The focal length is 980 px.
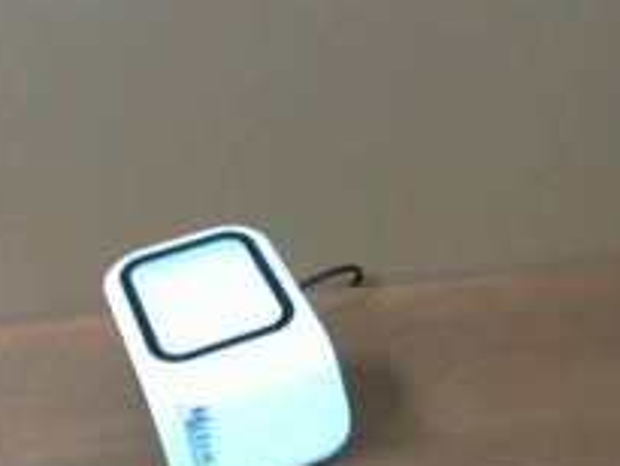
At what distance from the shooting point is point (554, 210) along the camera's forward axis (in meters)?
0.602

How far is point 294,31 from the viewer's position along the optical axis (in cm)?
58.6

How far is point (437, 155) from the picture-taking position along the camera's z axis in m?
0.601

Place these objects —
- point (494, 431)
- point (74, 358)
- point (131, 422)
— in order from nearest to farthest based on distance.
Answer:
point (494, 431) < point (131, 422) < point (74, 358)

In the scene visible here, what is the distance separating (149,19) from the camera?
1.963ft

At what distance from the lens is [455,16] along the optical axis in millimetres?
568

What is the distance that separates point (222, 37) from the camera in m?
0.595

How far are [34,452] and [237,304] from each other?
5.82 inches

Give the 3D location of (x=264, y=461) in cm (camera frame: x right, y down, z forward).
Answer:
(-2.1, 10.6, 44.8)

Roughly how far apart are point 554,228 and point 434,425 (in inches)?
7.41

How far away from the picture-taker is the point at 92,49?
2.005ft

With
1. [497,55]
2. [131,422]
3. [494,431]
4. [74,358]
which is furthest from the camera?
[74,358]

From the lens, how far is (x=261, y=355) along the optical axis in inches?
17.60

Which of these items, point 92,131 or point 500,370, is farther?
point 92,131

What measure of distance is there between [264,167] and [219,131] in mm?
36

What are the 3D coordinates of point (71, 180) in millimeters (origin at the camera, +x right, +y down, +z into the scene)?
(-156, -34, 648)

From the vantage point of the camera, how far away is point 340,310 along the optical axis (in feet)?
2.014

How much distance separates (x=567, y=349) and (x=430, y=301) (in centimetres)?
10.8

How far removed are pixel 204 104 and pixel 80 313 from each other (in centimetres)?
18.2

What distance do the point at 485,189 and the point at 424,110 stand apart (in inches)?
2.41

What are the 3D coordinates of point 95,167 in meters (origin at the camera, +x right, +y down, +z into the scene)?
(-0.139, -0.041, 0.642)

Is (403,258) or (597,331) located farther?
(403,258)

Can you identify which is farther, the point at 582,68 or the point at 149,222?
the point at 149,222
